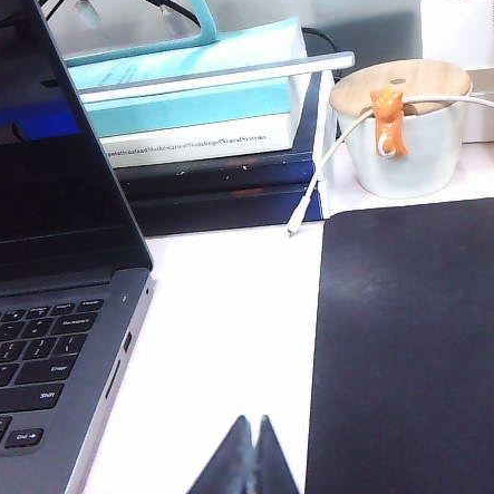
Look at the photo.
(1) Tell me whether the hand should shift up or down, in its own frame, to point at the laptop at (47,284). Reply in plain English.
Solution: For pointing at the laptop at (47,284), the required vertical shift in the gripper's own frame is down.
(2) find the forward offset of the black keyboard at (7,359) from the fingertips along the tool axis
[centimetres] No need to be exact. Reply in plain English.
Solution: The fingertips would draw even with the black keyboard at (7,359) after a forward move of 15 centimetres.
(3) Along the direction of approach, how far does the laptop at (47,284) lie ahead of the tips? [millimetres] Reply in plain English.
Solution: Measured along the approach axis, the fingertips are short of the laptop at (47,284) by 212 millimetres.
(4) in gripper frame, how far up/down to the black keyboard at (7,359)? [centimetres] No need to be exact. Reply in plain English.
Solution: The TCP, moving up or down in the end effector's frame to center on the black keyboard at (7,359), needs to go 14 centimetres down.
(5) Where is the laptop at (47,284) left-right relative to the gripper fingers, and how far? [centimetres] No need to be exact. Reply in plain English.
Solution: The side offset from the fingertips to the laptop at (47,284) works out to 17 centimetres to the left.
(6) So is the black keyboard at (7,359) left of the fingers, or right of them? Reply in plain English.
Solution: To bring the tool in line with the black keyboard at (7,359), nudge it left.
